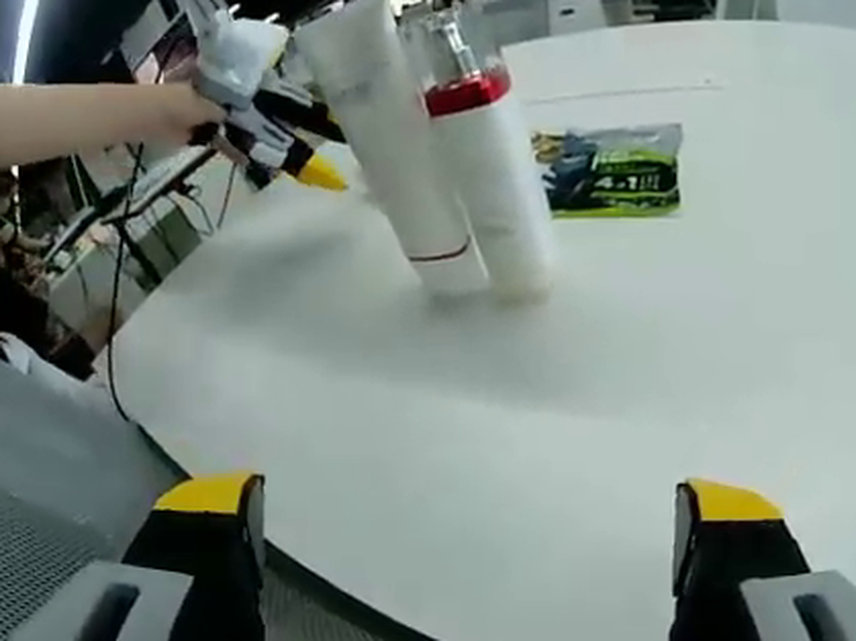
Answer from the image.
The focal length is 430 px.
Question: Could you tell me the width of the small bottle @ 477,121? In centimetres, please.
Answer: Roughly 4.2 centimeters

